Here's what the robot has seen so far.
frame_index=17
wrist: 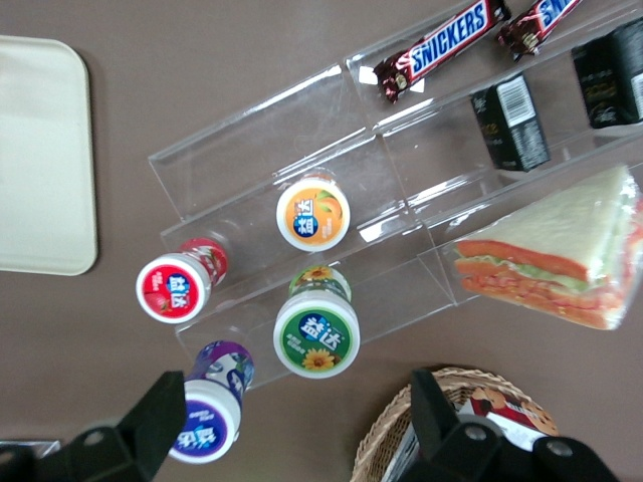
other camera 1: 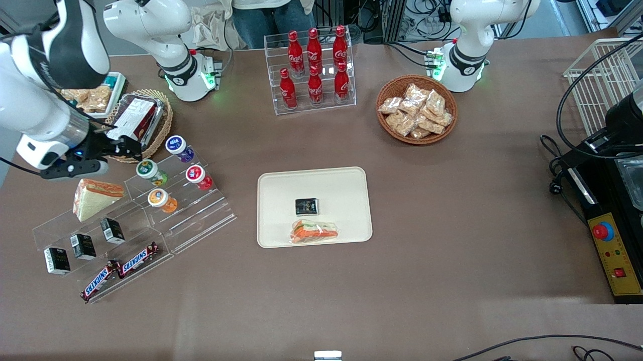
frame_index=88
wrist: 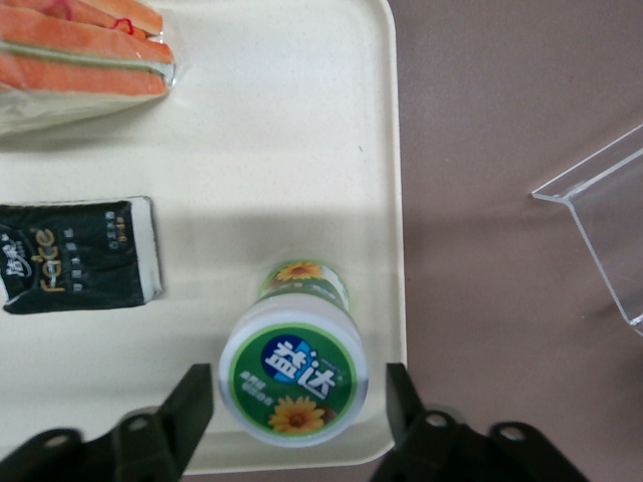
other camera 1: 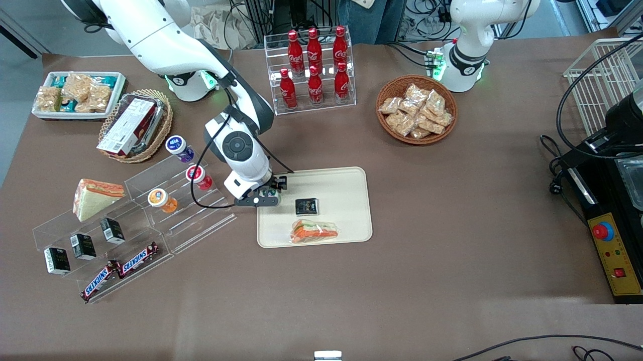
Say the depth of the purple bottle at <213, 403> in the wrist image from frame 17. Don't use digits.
Twenty-six centimetres.

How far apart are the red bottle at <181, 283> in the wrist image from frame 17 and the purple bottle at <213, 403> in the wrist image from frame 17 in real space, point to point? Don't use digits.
Ten centimetres.

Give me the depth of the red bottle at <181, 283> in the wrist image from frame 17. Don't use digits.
Thirty centimetres.

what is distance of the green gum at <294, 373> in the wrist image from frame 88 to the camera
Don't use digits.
Fourteen centimetres.

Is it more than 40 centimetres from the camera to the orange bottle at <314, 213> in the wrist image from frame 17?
No.

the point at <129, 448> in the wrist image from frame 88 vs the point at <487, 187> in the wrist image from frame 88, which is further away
The point at <487, 187> in the wrist image from frame 88.

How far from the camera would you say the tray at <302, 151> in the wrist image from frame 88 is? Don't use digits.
Twenty centimetres.

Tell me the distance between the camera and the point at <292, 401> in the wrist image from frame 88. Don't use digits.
Fourteen centimetres.

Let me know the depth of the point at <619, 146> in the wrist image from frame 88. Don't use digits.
Twenty centimetres.

